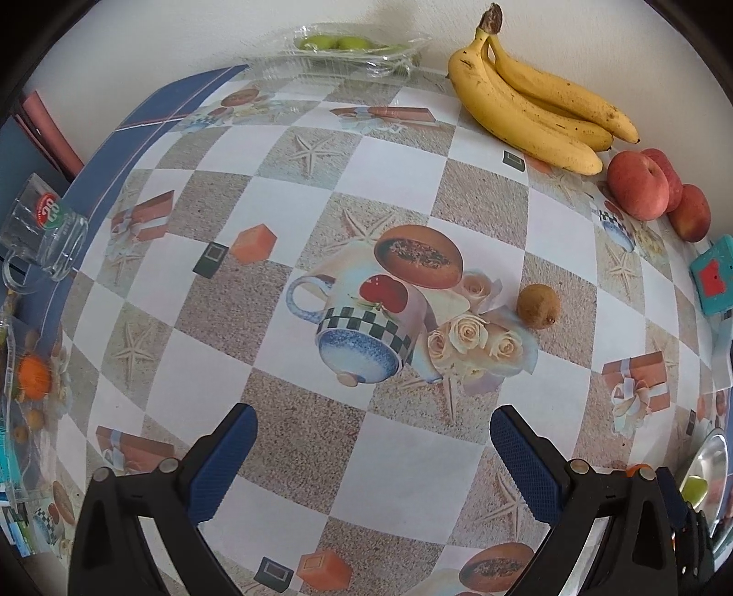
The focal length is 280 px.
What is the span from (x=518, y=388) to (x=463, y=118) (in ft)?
0.776

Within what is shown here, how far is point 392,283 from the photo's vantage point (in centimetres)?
15.6

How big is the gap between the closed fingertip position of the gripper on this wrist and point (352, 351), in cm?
2.7

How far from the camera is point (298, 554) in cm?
11.3

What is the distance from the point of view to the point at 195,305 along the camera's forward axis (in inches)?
6.02

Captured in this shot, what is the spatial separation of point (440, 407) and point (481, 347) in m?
0.040

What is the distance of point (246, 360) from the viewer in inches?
5.68

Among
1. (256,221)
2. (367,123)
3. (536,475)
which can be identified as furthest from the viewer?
(367,123)

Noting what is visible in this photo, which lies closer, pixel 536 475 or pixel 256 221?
pixel 536 475

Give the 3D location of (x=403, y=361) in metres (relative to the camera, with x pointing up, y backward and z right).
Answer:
(-0.020, -0.144, 0.017)

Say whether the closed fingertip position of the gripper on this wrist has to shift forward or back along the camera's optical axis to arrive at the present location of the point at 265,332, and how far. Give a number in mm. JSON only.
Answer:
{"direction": "forward", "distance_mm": 18}

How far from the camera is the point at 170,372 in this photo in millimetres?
141

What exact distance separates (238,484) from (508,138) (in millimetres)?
317

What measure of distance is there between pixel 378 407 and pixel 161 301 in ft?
0.520

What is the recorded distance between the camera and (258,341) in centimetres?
14.7

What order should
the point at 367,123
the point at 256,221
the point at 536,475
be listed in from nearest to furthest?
the point at 536,475 → the point at 256,221 → the point at 367,123

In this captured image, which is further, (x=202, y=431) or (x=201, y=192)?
(x=201, y=192)

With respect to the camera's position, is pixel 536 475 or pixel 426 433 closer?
pixel 536 475

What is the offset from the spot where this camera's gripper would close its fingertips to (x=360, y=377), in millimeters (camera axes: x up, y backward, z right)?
(7, -12, -5)

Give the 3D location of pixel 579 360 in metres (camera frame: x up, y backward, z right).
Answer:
(-0.024, -0.143, 0.133)

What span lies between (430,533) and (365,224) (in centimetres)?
18.3

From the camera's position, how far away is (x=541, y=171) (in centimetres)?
18.4

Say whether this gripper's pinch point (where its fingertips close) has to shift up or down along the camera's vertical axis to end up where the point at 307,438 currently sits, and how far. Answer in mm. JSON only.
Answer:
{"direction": "down", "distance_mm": 25}

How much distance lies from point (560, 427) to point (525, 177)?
0.604 feet

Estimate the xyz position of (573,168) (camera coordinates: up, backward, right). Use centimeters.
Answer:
(13.6, -17.2, 17.8)

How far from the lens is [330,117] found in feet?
0.650

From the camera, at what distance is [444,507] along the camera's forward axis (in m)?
0.122
